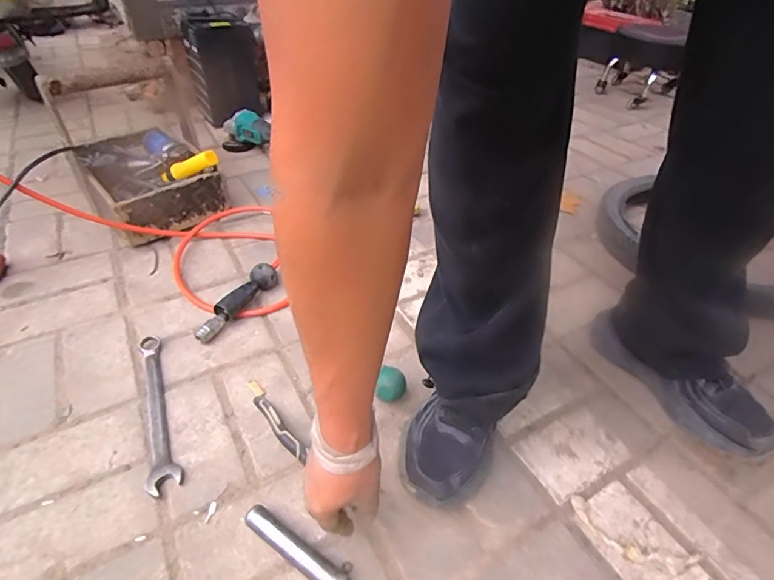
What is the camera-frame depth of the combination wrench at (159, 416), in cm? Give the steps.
Edges: (153, 336), (160, 497)
Actual size across the view ≈ 22.1 cm
Apparent size = √((160 − 153)² + (497 − 336)²) = 161 px
Focal length ≈ 460 px
Distance = focal length × actual size ÷ apparent size = 460 × 22.1 ÷ 161 = 63.1 cm
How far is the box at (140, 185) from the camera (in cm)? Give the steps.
Edges: (81, 178), (224, 179)
Actual size across the view ≈ 30.6 cm
Apparent size = √((224 − 81)² + (179 − 178)²) = 143 px
Distance = focal length × actual size ÷ apparent size = 460 × 30.6 ÷ 143 = 98.4 cm
